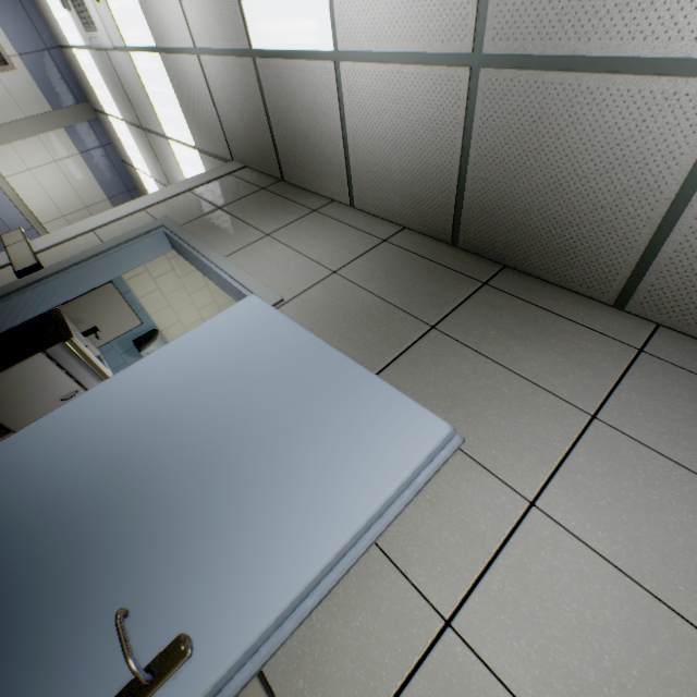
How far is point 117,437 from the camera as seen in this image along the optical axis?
1.47m

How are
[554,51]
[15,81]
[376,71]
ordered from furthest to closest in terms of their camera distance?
[15,81]
[376,71]
[554,51]

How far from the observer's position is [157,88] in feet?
14.5

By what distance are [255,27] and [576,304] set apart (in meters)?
2.94

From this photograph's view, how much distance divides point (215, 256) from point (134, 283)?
173 cm

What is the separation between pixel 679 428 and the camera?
1359mm

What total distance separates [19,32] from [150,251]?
7.08 meters

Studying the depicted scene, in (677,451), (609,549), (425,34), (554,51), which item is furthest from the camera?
(425,34)

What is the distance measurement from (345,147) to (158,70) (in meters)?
3.22

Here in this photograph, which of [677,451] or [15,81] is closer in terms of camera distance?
[677,451]

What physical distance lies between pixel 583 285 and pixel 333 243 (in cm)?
160

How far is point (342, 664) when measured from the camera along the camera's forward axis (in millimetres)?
1008

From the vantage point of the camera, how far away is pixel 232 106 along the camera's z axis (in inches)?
133

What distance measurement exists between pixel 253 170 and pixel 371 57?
84.1 inches

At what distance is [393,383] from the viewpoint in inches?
65.4

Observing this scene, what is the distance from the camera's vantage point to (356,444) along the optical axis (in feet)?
4.08

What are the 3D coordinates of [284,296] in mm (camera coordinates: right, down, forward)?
(-405, -329, 2215)

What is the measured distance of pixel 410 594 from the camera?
1.10 metres

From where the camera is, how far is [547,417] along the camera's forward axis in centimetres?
145

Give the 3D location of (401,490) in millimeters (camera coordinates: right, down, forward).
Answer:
(172, 463, 1135)

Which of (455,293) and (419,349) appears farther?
(455,293)

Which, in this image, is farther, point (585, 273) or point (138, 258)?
point (138, 258)

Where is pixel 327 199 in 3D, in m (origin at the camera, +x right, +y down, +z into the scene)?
(-0.19, -1.32, 3.09)
